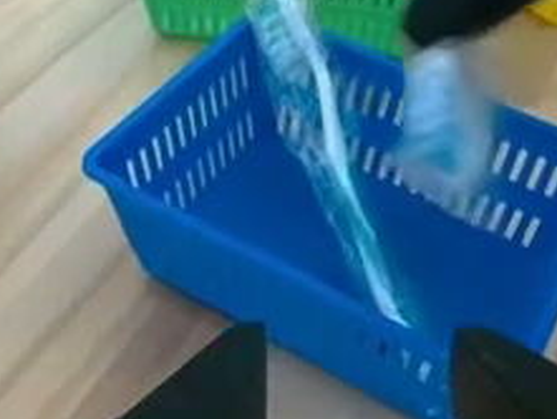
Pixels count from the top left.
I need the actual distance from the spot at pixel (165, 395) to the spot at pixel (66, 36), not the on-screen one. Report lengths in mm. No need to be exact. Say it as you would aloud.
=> three hundred forty-seven millimetres
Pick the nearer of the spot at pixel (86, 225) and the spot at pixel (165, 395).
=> the spot at pixel (165, 395)
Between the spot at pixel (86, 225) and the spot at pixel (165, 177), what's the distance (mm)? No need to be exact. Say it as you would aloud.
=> forty-two millimetres
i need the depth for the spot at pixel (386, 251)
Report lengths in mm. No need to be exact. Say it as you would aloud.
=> three hundred seventeen millimetres
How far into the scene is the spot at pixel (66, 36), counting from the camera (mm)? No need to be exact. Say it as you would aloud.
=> four hundred two millimetres
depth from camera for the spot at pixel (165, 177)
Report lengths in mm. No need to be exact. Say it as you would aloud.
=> three hundred millimetres
